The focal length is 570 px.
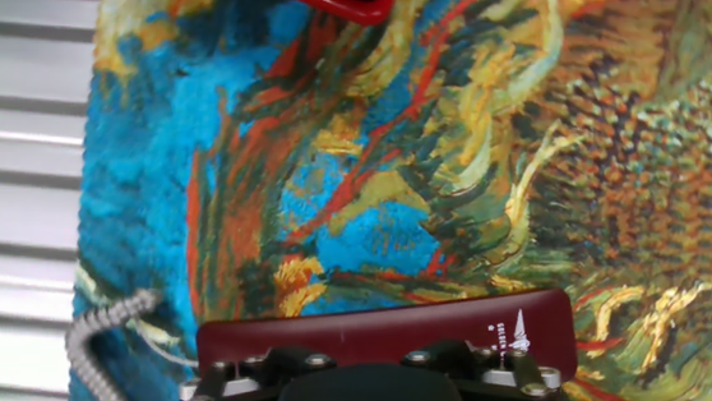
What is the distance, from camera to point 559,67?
299 mm

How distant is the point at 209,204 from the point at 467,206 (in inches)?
5.49

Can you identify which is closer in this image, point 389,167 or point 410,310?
point 410,310

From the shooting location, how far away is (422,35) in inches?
11.88

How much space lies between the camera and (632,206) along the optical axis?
11.83 inches

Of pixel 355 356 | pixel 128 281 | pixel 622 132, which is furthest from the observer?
pixel 128 281

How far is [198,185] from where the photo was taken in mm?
316

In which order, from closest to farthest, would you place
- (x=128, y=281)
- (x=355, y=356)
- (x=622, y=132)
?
(x=355, y=356) < (x=622, y=132) < (x=128, y=281)

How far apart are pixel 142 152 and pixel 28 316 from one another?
0.366 ft

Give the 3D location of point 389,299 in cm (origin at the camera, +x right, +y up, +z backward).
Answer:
(1.8, -5.4, -31.2)

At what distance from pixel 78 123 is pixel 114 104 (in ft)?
0.07

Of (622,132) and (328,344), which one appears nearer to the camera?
(328,344)

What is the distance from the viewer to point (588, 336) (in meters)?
0.30

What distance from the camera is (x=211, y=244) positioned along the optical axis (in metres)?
0.32

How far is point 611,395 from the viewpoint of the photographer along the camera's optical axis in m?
0.30

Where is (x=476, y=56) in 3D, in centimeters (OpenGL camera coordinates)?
(6.3, 7.5, -30.2)

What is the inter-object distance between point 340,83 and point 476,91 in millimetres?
73

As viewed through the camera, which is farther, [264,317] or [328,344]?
[264,317]

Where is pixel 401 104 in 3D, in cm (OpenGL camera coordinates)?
(2.4, 5.1, -30.6)

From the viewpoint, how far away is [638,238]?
301mm

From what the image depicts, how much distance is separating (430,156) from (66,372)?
9.19 inches

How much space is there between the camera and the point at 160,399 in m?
0.32

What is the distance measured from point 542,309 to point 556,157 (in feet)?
0.27
